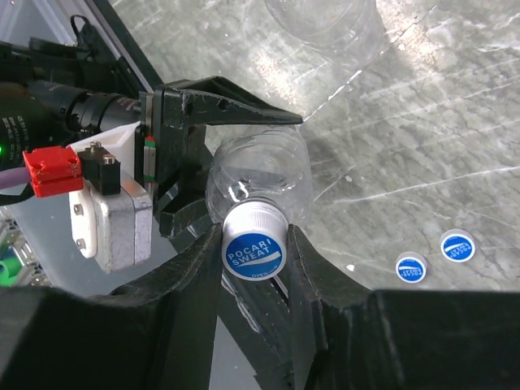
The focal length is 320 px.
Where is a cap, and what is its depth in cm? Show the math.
Position in the image: (255, 225)
Opposite edges: (223, 238), (285, 241)
Apparent span = √((285 - 223)² + (241 - 238)²) = 62 px
Real span ≈ 2.6 cm
Distance from the camera = focal length · real span / apparent span = 320 · 2.6 / 62 = 13.4 cm
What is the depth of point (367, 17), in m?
0.321
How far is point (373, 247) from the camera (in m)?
0.361
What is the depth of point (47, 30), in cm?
55.3
